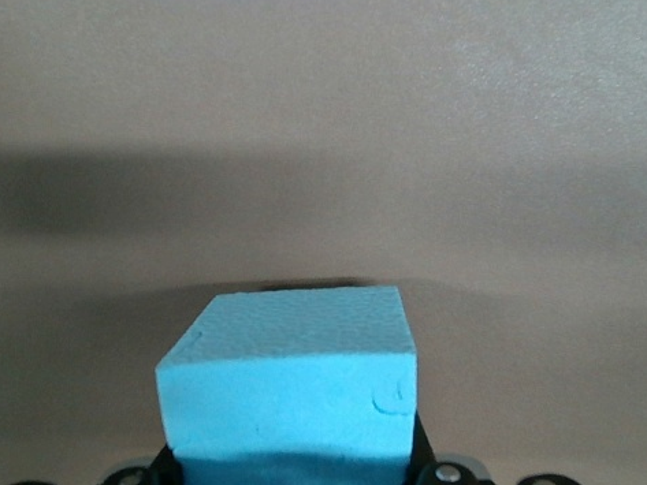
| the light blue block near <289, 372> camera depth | 11.3 centimeters. |
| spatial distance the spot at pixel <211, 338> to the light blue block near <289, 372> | 2.5 centimeters. |
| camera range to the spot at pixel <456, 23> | 16.8 centimeters. |
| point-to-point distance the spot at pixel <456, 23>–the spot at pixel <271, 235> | 9.4 centimeters. |
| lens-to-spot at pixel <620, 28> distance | 16.5 centimeters. |
